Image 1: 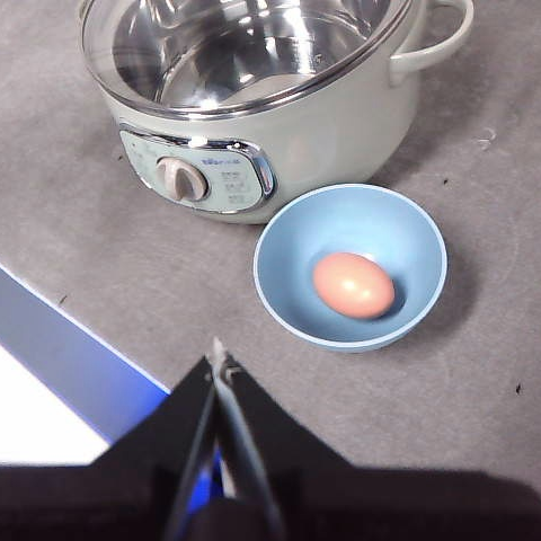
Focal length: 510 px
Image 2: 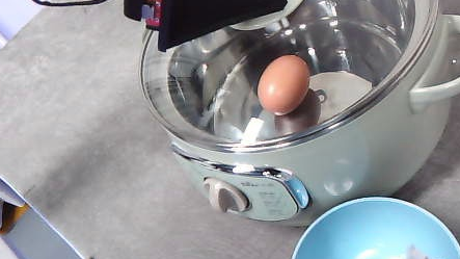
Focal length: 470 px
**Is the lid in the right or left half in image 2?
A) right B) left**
A) right

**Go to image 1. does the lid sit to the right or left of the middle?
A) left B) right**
A) left

